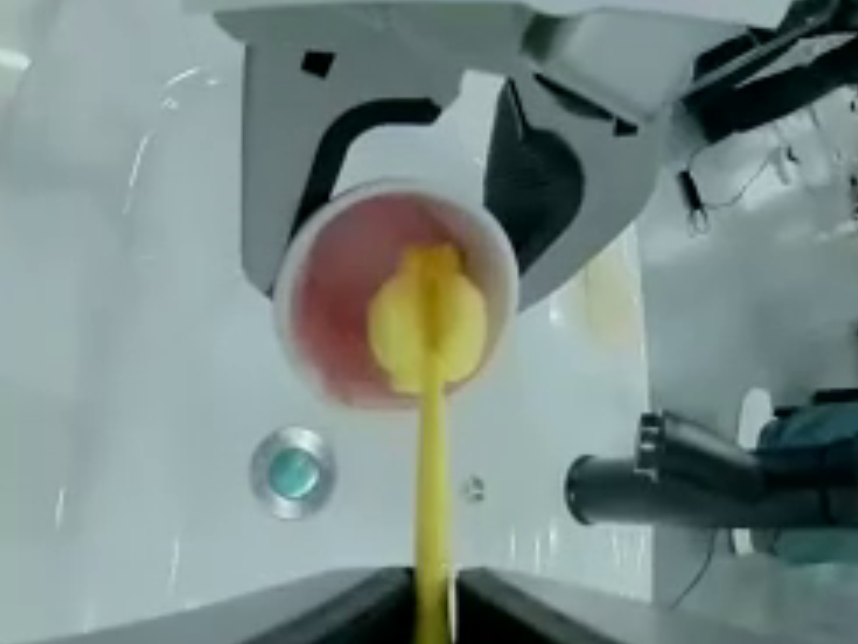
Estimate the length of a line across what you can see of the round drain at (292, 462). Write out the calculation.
Real size ≈ 4.5 cm
Edges: (292, 425), (292, 519)
Apparent size = 519 - 425 = 94 px
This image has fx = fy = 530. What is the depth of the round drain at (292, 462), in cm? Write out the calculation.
Distance = focal length · real size / apparent size = 530 · 4.5 / 94 = 25.4 cm
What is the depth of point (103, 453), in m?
0.195
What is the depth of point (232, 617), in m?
0.074
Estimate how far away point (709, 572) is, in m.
1.270
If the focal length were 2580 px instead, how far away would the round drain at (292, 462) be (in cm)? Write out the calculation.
Distance = focal length · real size / apparent size = 2580 · 4.5 / 94 = 123.5 cm
